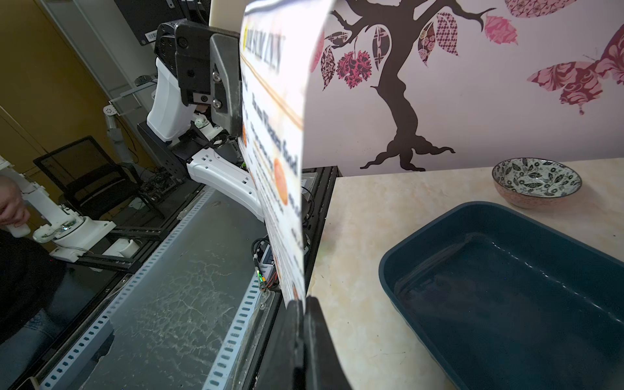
**Quick one: depth of the dark blue rectangular plastic tray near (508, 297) in mm? Leave out the unit.**
321

**gripper to the dark blue rectangular plastic tray: go left or go right?**
right

